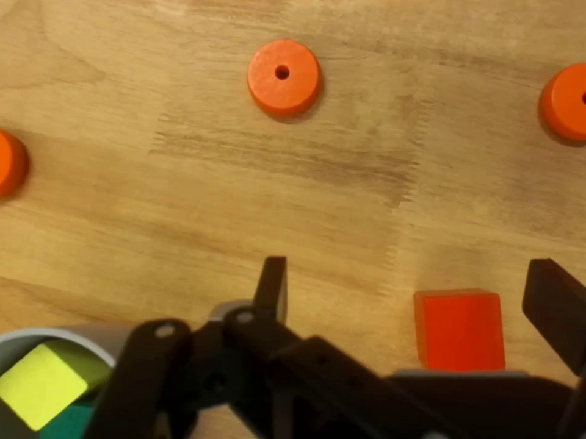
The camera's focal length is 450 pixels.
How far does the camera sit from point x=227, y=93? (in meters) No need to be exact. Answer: Around 0.23 m.
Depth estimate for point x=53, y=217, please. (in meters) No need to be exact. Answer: 0.24 m from the camera.
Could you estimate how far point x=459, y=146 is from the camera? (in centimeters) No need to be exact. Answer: Point x=459, y=146 sits about 22 cm away.
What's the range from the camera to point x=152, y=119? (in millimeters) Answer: About 238 mm from the camera.
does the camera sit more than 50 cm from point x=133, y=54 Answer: No.
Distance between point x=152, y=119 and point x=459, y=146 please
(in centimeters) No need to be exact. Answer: Estimated: 16 cm.
